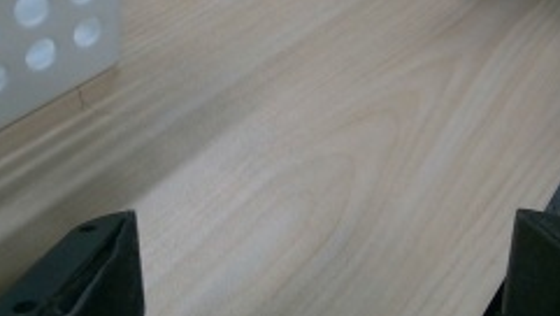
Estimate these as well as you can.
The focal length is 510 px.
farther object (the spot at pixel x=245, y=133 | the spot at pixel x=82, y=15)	the spot at pixel x=245, y=133
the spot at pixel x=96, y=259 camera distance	8.0 centimeters
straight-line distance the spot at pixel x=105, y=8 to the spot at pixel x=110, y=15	0.4 centimeters
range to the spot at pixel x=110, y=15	15.0 centimeters
